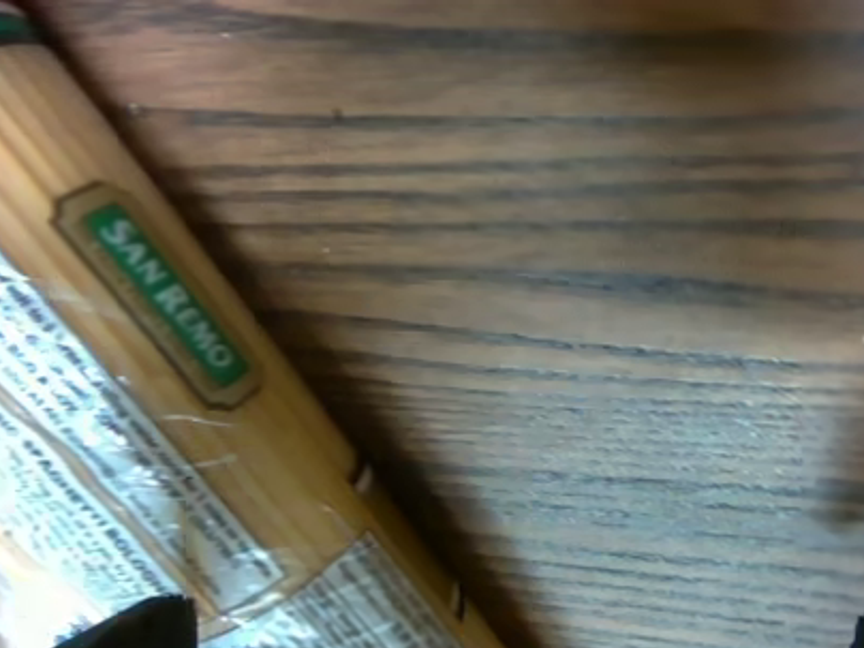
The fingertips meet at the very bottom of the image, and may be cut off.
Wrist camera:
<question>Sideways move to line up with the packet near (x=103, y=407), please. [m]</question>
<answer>Just about 0.061 metres to the left.</answer>
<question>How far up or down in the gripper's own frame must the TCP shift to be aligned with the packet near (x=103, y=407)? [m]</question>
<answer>Move 0.026 metres up.</answer>
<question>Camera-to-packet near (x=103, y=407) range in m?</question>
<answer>Around 0.100 metres.</answer>
